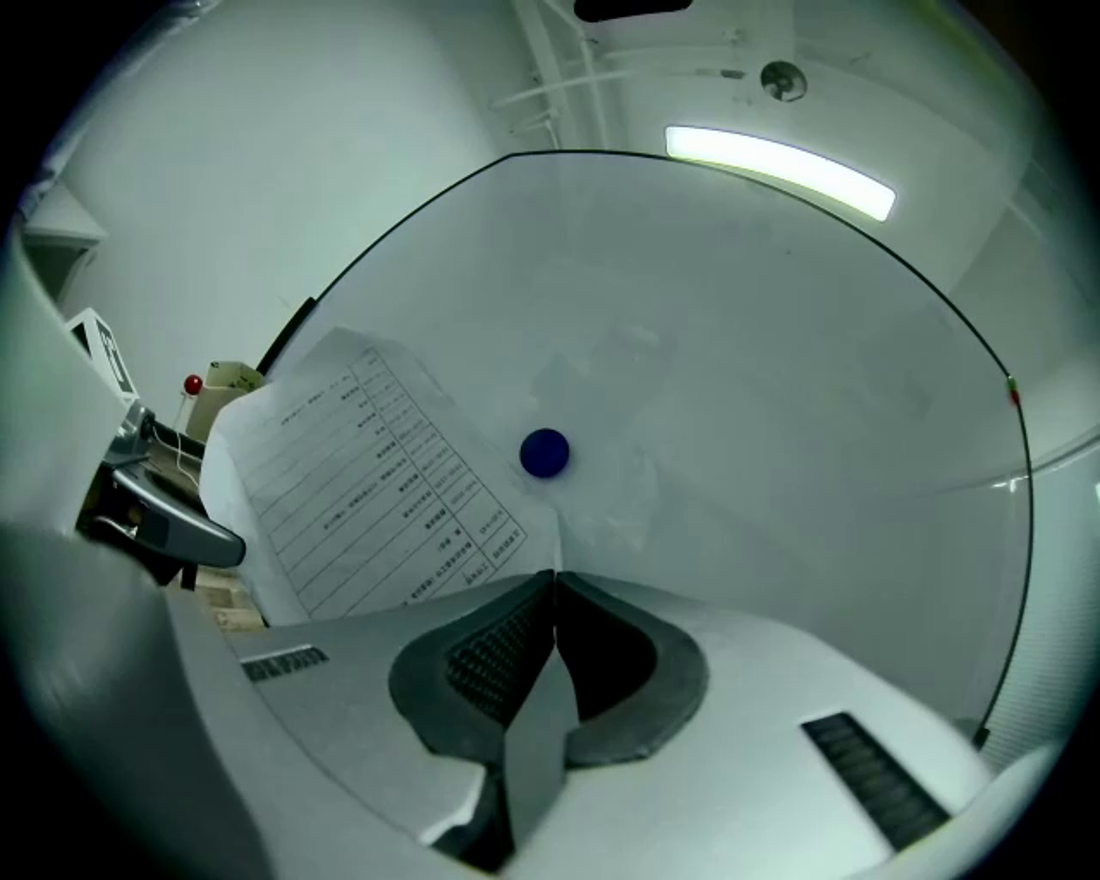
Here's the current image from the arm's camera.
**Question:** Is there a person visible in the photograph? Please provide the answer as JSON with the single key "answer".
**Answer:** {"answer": "no"}

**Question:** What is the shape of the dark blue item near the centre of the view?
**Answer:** Round

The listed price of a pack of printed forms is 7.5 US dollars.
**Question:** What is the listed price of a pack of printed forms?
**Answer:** 7.5 US dollars

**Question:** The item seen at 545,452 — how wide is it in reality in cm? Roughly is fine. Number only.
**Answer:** 3

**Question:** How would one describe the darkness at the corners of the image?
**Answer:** Strong black vignetting

